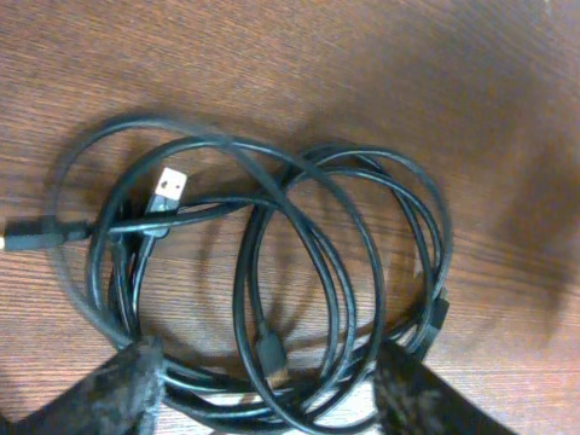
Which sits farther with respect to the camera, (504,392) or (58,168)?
(504,392)

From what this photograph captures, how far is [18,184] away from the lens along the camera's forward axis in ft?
0.51

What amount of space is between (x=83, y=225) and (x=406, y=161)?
0.18 metres

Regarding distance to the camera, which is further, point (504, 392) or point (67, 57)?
point (504, 392)

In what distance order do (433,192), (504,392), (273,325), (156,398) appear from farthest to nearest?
(504,392)
(433,192)
(273,325)
(156,398)

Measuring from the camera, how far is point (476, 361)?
0.31 m

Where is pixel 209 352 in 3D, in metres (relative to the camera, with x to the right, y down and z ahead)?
(-0.042, 0.070, 0.202)

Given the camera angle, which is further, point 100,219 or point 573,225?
point 573,225

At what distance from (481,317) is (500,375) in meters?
0.06

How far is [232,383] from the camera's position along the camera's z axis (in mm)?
201

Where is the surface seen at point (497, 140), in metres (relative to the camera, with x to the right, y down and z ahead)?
(0.156, -0.058, 0.300)

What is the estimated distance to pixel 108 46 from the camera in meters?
0.17

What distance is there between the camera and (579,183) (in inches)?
14.19

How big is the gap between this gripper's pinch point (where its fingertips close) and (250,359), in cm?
10.4

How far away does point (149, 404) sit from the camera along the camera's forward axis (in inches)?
3.20

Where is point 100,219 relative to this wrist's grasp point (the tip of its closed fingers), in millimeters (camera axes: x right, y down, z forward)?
(-77, -33, 69)

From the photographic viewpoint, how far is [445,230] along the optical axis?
277 mm

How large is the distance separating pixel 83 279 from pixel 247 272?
7.7 centimetres

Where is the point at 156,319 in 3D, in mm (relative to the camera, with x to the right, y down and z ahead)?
(-65, 49, 187)

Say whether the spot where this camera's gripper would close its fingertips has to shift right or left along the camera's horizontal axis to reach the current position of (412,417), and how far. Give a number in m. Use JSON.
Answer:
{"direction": "right", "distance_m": 0.027}

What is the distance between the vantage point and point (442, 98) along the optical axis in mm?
268

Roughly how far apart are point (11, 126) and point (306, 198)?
142mm

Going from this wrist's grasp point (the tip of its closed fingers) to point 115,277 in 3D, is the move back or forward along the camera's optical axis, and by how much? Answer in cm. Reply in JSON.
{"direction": "forward", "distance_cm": 7.5}

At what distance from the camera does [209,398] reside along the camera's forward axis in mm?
202

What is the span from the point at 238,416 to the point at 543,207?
29.7cm

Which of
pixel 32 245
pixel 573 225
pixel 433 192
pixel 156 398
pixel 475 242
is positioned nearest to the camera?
pixel 156 398
